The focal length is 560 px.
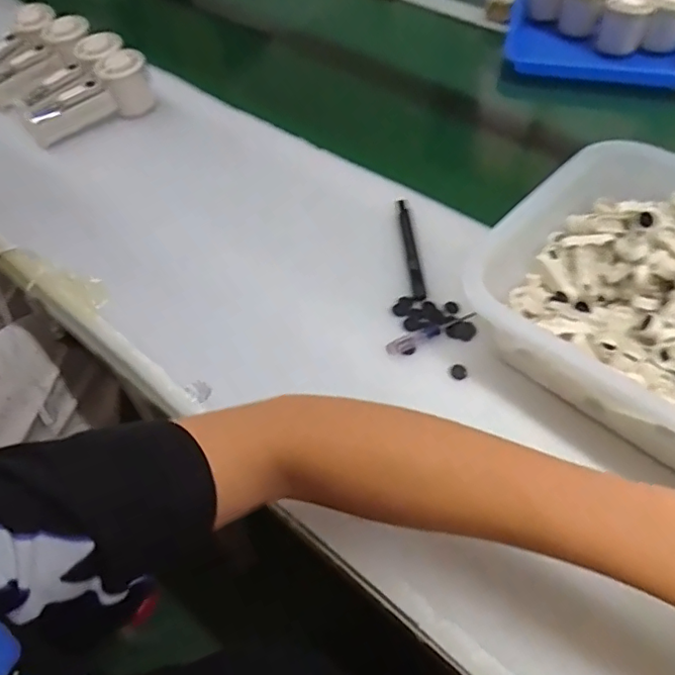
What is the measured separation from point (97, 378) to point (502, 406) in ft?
1.528

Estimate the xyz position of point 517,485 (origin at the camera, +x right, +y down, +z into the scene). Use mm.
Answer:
(88, 73, 275)

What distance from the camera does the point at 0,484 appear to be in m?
0.234

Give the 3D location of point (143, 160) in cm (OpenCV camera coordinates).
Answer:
(-25.6, -23.5, 74.4)

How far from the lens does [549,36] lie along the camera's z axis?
822mm

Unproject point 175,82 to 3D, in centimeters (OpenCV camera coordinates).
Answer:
(-20.9, -32.9, 72.3)

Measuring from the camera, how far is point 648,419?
378mm

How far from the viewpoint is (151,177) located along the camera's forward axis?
775mm

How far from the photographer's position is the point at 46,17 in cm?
70.8

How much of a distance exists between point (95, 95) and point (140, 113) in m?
0.058

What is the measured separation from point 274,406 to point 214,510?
0.235 feet

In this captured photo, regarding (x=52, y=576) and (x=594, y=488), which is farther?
(x=594, y=488)

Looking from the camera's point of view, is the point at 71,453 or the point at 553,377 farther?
the point at 553,377

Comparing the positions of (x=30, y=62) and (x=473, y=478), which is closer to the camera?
(x=473, y=478)

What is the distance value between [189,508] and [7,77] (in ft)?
2.266

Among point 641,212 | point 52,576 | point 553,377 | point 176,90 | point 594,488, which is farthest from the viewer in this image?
point 176,90

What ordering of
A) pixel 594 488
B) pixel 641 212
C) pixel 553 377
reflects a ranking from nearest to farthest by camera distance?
pixel 594 488 < pixel 553 377 < pixel 641 212

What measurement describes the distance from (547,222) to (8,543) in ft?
1.468

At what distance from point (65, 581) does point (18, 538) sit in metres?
0.037

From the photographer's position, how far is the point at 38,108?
2.177ft

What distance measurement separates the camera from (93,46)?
27.18 inches

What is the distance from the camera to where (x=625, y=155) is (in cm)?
51.4

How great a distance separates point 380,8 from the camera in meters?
1.194
